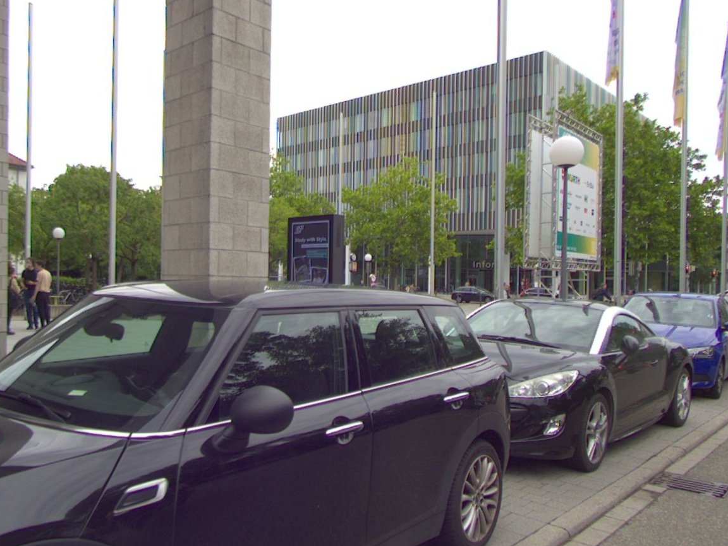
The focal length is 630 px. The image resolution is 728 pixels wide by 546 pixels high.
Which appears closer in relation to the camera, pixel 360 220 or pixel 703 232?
pixel 703 232

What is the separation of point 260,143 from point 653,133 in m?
34.3

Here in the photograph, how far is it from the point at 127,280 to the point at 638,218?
3371 centimetres

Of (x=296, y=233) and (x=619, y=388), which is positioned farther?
(x=296, y=233)

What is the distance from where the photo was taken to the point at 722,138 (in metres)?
22.4

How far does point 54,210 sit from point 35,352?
2511 cm

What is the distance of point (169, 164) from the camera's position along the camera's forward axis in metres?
5.06

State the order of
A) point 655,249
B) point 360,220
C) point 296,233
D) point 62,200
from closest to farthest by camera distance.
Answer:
1. point 296,233
2. point 62,200
3. point 655,249
4. point 360,220

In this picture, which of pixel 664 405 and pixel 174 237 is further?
pixel 664 405

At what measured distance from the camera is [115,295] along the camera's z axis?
2.77m

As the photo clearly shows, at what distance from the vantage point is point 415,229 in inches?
1714

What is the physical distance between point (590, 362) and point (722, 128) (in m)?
19.9

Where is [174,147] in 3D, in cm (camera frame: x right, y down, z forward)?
(-156, -100, 502)

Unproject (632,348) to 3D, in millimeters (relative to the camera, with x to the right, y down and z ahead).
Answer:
(2357, 655, 6007)

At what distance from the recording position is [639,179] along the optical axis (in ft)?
118

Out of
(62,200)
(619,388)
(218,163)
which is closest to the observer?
(218,163)

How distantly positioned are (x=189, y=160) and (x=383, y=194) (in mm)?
39942

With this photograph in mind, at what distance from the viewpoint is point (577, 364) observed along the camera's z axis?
538 cm

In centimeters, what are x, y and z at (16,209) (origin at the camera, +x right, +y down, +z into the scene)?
(-1369, -242, 2309)

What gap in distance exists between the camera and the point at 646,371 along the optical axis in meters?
6.46

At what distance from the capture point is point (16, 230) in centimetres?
2255

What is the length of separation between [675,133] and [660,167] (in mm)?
2153

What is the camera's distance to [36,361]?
9.78 feet
